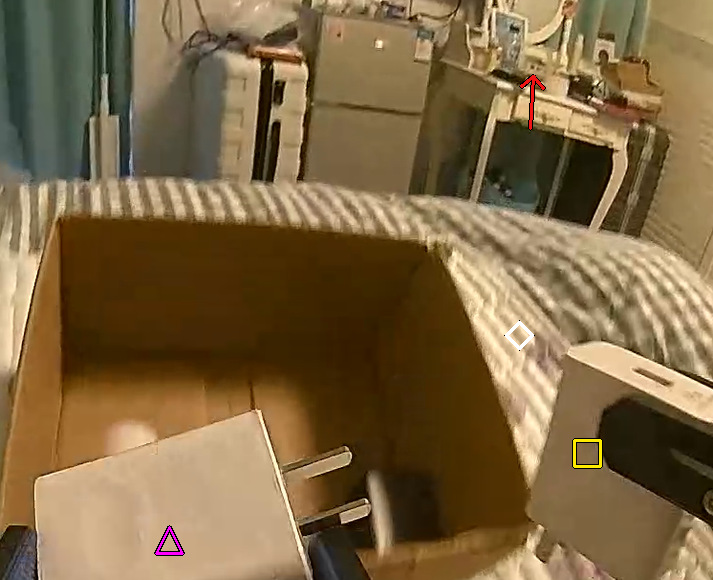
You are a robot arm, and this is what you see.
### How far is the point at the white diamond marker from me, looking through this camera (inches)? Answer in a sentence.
Seen from the camera, the point at the white diamond marker lies at a depth of 17 inches.

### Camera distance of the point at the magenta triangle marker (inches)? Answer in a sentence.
The point at the magenta triangle marker is at a depth of 4 inches.

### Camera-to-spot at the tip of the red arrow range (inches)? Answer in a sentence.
The distance from the camera to the spot at the tip of the red arrow is 80 inches.

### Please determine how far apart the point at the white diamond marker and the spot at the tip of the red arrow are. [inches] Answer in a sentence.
The point at the white diamond marker and the spot at the tip of the red arrow are 74 inches apart.

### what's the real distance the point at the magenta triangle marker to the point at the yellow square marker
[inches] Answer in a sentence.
The Euclidean distance from the point at the magenta triangle marker to the point at the yellow square marker measures 4 inches.

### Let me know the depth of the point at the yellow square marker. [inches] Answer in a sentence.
From where the picture was taken, the point at the yellow square marker is about 6 inches away.

